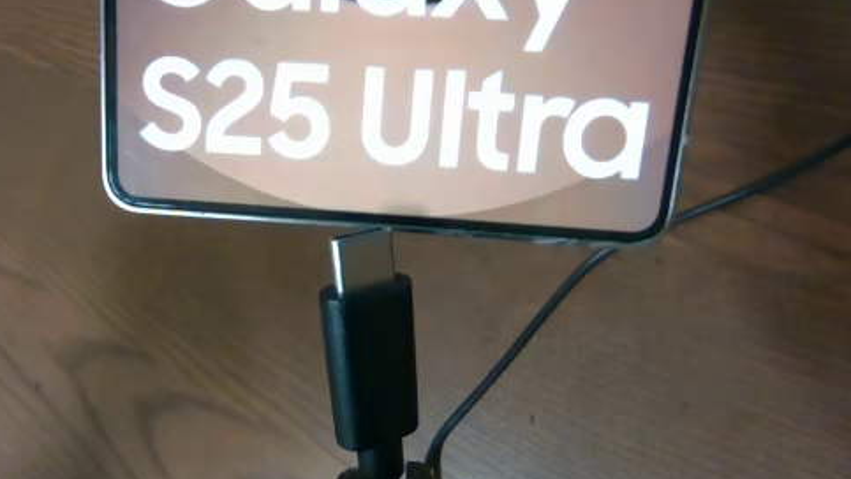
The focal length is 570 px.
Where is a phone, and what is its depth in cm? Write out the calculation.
Pixel: (446, 113)
Endpoints: (104, 117), (686, 117)
Size in the image = 686 - 104 = 582 px
True size ≈ 7.7 cm
Distance from the camera = focal length × true size / size in the image = 570 × 7.7 / 582 = 7.5 cm
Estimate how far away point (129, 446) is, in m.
0.394
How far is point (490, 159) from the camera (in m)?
0.075
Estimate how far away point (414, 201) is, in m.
0.077
